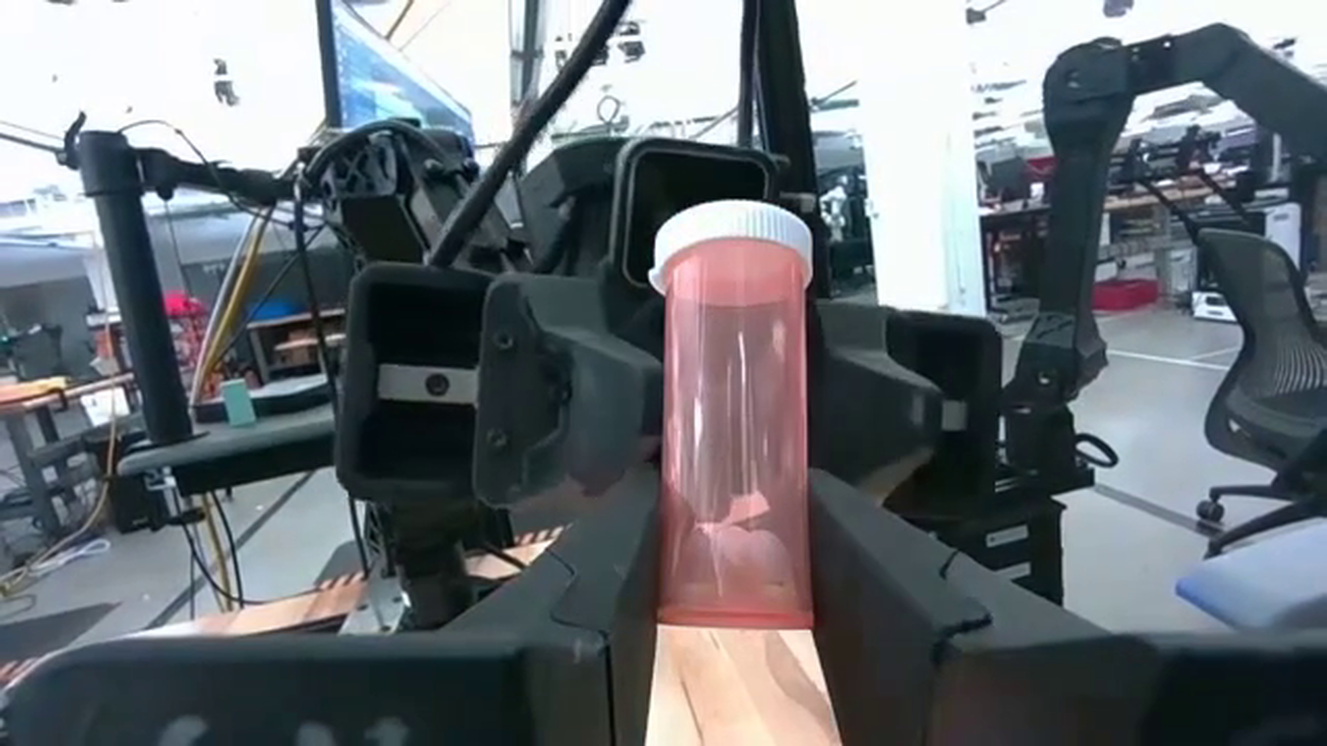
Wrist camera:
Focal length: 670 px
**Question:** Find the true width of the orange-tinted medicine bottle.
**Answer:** 0.021m

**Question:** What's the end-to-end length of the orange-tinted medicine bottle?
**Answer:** 0.063m

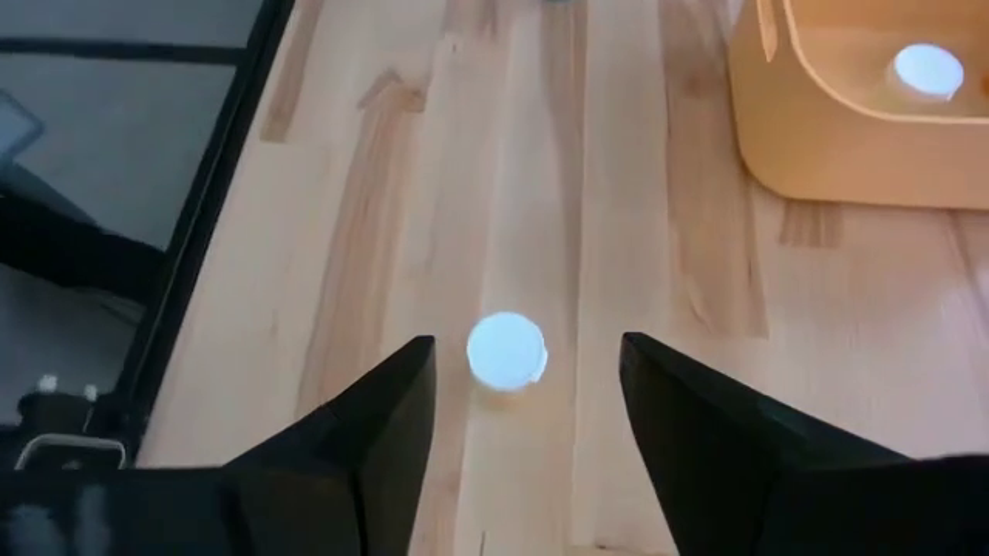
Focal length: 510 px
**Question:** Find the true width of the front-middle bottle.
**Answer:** 0.027m

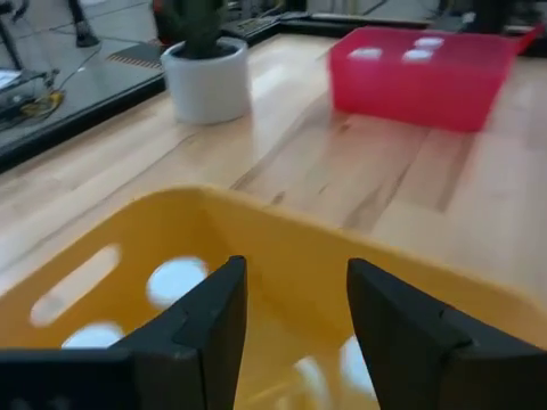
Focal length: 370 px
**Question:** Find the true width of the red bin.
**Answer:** 0.171m

